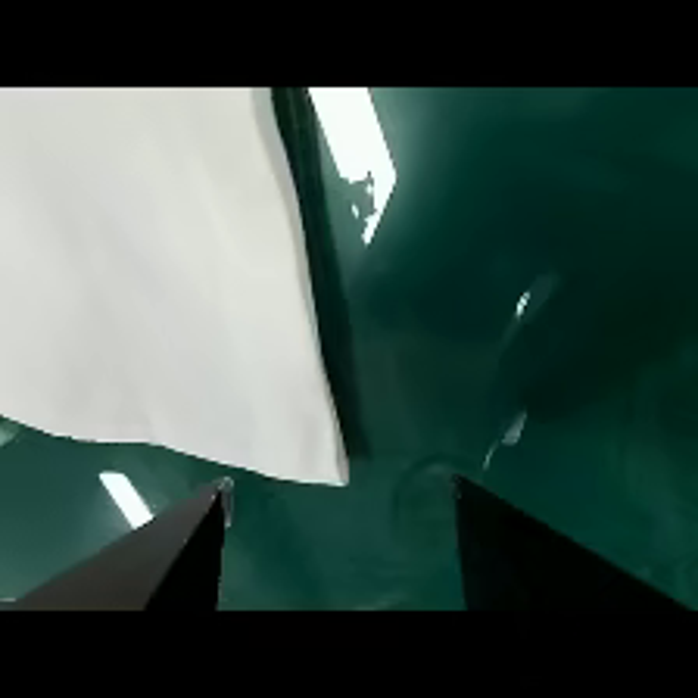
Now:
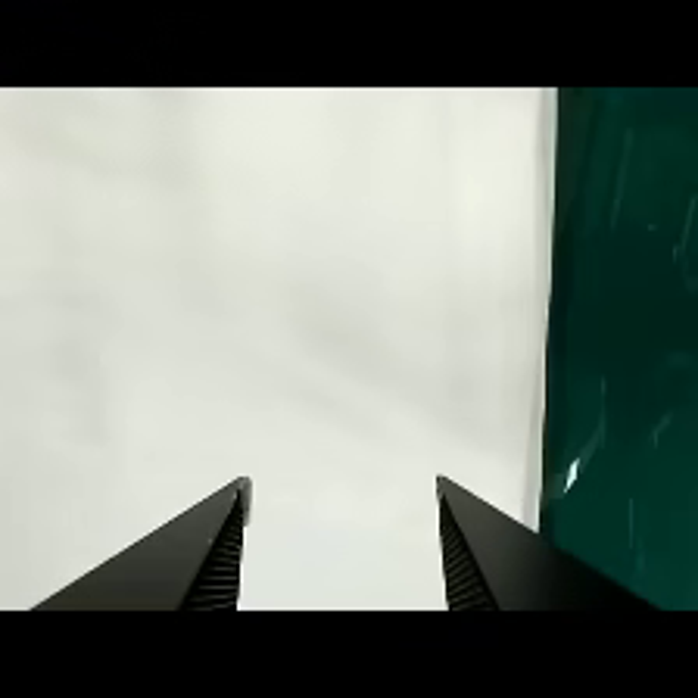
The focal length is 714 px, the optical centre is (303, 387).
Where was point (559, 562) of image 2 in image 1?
on the gripper
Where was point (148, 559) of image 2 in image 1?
on the gripper
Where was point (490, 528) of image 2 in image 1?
on the gripper
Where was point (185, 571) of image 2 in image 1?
on the gripper
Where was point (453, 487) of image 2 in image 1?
on the gripper
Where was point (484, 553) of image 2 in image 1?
on the gripper
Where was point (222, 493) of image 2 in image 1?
on the gripper
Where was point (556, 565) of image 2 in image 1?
on the gripper
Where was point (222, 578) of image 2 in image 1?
on the gripper
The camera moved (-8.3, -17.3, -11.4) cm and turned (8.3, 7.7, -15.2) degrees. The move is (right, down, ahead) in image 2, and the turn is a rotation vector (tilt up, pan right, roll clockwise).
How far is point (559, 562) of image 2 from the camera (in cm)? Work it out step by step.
Same point in image 1: it moves with the camera, so can't triangulate
Estimated depth ≈ 11.7 cm
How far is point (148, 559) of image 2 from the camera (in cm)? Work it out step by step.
Same point in image 1: it moves with the camera, so can't triangulate
Estimated depth ≈ 12.2 cm
